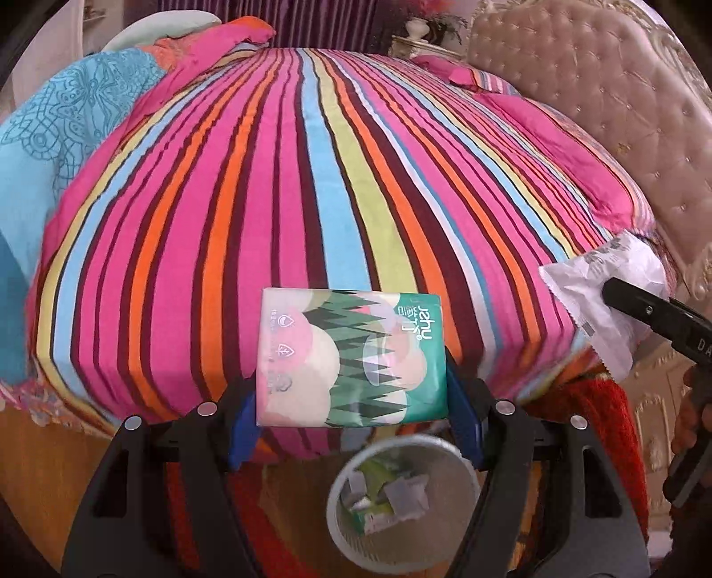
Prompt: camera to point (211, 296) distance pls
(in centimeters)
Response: 17.7 cm

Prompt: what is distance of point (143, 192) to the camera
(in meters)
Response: 0.219 m

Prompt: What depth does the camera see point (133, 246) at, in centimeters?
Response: 18.1 cm

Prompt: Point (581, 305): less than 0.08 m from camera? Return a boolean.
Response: false

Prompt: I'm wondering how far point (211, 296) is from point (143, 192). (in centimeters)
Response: 17.6 cm

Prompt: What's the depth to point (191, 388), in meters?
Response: 0.155 m

